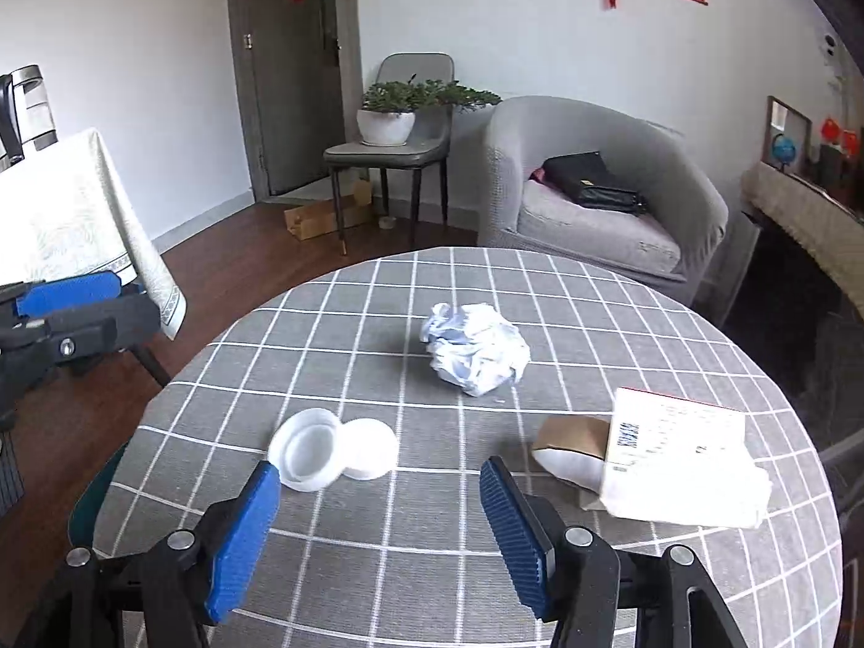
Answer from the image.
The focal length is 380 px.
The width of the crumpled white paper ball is 6.2cm.
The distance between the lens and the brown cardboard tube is 15.0cm.
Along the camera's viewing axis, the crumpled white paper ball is 19.2cm out.
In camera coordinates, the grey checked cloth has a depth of 13.1cm.
